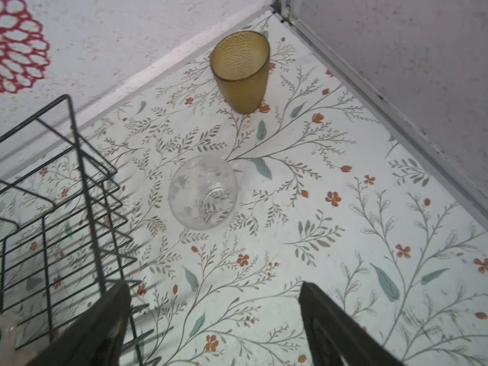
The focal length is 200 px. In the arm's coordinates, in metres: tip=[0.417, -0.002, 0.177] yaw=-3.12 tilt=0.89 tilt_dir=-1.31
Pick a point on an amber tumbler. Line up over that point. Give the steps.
Amber tumbler: pixel (239, 57)
Going straight down, the gripper lands at: (252, 277)
Error right in the picture ≈ 0.009 m, ignoring height (the point only appears left of the landing spot because of the viewpoint)
Error up in the picture ≈ 0.256 m
Picture right, in the arm's axes = (cos(yaw), sin(yaw)) = (cos(-3.12), sin(-3.12)) = (-1.000, -0.022)
Picture up, in the arm's axes = (-sin(yaw), cos(yaw)) = (0.022, -1.000)
Move = error right · picture right + error up · picture up = 0.009 · (-1.000, -0.022) + 0.256 · (0.022, -1.000) = (-0.003, -0.256) m
Goal = tip + move = (0.417, -0.002) + (-0.003, -0.256) = (0.414, -0.258) m
Length of the move = √((-0.003)² + (-0.256)²) = 0.256 m
Already lined up (within 0.02 m)? 0.256 ≥ 0.02, so no
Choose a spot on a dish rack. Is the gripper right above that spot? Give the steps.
Dish rack: pixel (27, 252)
Going straight down, the gripper lands at: (252, 277)
Error right in the picture ≈ -0.361 m
Error up in the picture ≈ 0.034 m
Picture right, in the arm's axes = (cos(yaw), sin(yaw)) = (cos(-3.12), sin(-3.12)) = (-1.000, -0.022)
Picture up, in the arm's axes = (-sin(yaw), cos(yaw)) = (0.022, -1.000)
Move = error right · picture right + error up · picture up = -0.361 · (-1.000, -0.022) + 0.034 · (0.022, -1.000) = (0.362, -0.026) m
Goal = tip + move = (0.417, -0.002) + (0.362, -0.026) = (0.779, -0.028) m
Length of the move = √(0.362² + (-0.026)²) = 0.363 m
Lined up (within 0.02 m)? 0.363 ≥ 0.02, so no
